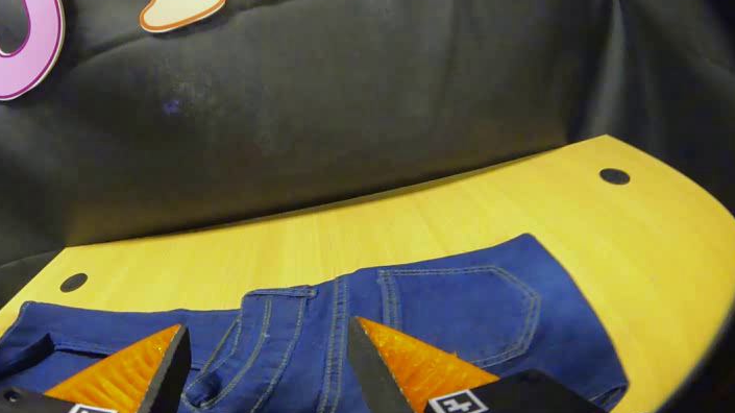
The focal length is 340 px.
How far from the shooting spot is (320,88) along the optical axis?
42.8 centimetres

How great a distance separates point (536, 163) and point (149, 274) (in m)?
0.692

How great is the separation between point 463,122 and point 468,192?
0.407 feet

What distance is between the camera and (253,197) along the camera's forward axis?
509mm

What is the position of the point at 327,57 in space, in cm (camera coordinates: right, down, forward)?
(-4.2, -22.5, 40.5)

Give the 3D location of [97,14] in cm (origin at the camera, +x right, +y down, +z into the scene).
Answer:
(-35.2, -31.3, 27.2)

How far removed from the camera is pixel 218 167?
462 mm

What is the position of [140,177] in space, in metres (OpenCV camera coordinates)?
(-0.356, -0.049, 0.436)

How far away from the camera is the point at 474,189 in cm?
52.9

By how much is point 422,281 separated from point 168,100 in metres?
0.417

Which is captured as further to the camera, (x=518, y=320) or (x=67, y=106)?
(x=67, y=106)

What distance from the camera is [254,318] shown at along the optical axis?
30.3 cm

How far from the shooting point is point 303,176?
507mm

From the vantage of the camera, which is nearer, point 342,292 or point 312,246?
point 342,292

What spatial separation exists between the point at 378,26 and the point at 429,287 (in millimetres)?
371

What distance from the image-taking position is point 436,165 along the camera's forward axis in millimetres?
549

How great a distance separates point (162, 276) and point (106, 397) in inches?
15.91

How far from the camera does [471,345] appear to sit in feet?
0.777

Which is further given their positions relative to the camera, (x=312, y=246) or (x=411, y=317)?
(x=312, y=246)

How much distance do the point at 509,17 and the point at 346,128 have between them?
35.2 centimetres

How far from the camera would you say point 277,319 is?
0.301m
